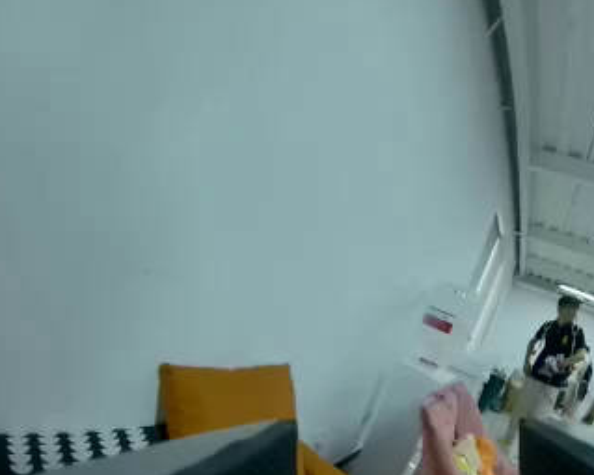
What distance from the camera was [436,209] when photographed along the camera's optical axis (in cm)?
132.6

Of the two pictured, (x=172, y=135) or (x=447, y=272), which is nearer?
(x=172, y=135)

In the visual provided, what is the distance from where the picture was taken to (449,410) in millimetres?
849

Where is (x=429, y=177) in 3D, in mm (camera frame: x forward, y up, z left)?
(1195, 294, -580)

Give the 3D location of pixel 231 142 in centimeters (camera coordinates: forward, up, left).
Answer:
(63.1, 20.0, 14.3)

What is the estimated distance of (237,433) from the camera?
0.232 feet

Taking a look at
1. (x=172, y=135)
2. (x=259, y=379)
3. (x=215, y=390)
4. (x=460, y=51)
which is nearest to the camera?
(x=172, y=135)

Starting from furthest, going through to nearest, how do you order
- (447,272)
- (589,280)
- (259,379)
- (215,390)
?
(589,280) > (447,272) > (259,379) > (215,390)

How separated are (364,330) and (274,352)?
470mm

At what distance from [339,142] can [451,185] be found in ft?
2.958

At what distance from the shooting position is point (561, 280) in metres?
3.406

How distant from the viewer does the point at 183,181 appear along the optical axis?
589 millimetres

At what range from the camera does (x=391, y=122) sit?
0.934 meters

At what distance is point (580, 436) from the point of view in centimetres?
3.5

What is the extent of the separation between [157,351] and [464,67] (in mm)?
1622

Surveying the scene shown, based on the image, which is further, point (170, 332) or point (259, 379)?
point (259, 379)

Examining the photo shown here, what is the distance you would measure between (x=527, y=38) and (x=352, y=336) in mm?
1956

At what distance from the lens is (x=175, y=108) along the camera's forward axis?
544mm

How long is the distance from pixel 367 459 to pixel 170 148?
62.11 inches

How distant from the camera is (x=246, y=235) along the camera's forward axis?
708 mm

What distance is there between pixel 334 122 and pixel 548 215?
3.497m

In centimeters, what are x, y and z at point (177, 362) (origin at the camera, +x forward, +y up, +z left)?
(64.5, -27.4, 29.3)

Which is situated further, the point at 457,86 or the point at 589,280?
the point at 589,280
